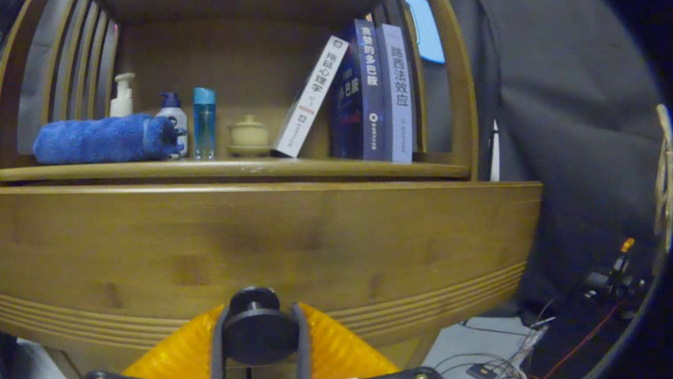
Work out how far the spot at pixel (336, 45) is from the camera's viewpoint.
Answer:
approx. 43.5 cm
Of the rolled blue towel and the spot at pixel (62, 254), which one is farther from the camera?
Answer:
the rolled blue towel
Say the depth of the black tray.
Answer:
black tray not visible
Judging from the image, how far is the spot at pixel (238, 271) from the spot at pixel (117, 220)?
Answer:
approx. 7.3 cm
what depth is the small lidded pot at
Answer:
approx. 45.4 cm
